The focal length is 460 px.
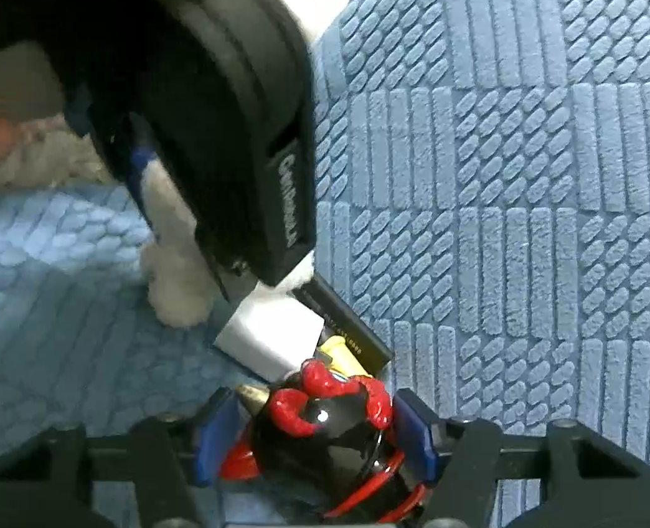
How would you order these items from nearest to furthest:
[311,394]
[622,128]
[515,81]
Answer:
[311,394]
[622,128]
[515,81]

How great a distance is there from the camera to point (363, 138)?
0.903ft

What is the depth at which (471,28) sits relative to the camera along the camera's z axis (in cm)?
23.3

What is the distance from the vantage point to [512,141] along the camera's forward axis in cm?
22.7

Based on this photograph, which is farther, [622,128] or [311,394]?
[622,128]

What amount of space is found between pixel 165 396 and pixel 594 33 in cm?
28.4

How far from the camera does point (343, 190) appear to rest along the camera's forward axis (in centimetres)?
28.7

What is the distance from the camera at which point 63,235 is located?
0.221 metres

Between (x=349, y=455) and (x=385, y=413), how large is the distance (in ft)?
0.052

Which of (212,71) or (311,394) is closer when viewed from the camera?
(212,71)

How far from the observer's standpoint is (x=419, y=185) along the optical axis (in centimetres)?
25.9

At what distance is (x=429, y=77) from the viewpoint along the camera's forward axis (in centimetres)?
24.9

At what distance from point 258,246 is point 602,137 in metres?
0.185

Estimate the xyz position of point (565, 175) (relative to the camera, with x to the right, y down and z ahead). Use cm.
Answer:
(12.4, -4.7, 21.3)

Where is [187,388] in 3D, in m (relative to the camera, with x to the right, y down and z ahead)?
(-0.065, 0.059, 0.206)

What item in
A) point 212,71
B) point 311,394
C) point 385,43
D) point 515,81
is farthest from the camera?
point 385,43

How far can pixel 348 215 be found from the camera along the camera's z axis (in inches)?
11.24

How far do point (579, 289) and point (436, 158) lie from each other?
0.352ft

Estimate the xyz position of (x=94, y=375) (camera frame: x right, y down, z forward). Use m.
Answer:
(-0.102, 0.049, 0.181)

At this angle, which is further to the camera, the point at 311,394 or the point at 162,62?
the point at 311,394

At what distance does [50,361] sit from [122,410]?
0.039 m

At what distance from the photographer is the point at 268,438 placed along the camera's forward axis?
0.128 m

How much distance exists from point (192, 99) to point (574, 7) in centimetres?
21.8
